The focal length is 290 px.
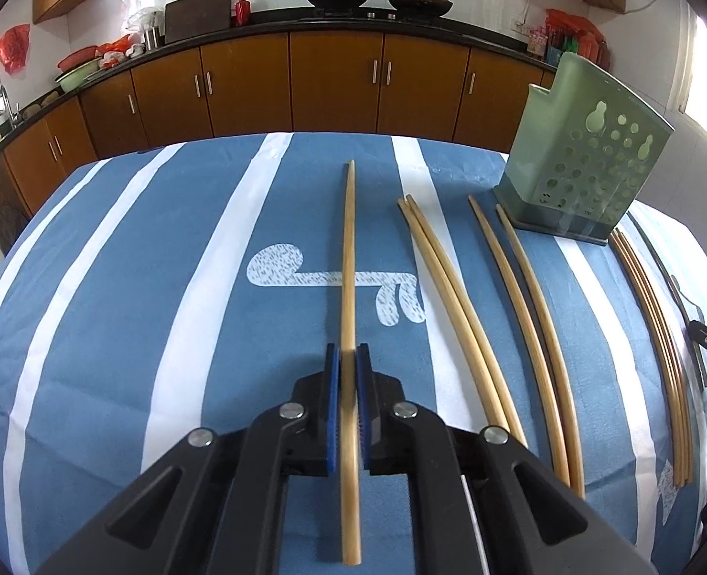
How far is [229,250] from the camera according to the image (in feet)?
0.552

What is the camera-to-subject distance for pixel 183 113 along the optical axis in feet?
3.264

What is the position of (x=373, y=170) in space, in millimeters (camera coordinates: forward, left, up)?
(234, -17, 98)

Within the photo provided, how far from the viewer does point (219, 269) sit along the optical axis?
0.159 meters

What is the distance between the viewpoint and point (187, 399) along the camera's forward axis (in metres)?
0.111

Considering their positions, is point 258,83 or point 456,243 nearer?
point 456,243

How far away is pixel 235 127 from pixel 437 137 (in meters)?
0.939

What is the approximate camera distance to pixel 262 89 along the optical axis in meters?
0.981

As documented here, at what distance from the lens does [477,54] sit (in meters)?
0.874

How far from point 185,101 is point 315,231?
51.55 inches

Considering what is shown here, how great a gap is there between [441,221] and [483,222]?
0.032 m

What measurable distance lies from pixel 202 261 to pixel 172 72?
1311 mm

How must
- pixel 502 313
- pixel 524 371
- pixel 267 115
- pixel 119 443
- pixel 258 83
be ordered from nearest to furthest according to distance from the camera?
1. pixel 119 443
2. pixel 524 371
3. pixel 502 313
4. pixel 258 83
5. pixel 267 115

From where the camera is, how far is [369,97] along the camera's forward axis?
1.060 meters

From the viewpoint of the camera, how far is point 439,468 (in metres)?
0.056

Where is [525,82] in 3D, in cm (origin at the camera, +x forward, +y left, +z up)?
(95.0, -82.0, 95.5)

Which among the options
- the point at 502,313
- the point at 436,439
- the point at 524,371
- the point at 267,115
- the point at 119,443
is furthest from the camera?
the point at 267,115

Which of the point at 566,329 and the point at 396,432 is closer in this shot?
the point at 396,432

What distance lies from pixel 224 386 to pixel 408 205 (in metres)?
0.166

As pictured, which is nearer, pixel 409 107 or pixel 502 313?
pixel 502 313

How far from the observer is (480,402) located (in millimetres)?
119

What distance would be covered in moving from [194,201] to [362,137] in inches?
6.96

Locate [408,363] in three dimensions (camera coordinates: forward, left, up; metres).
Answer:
(0.131, -0.025, -0.035)
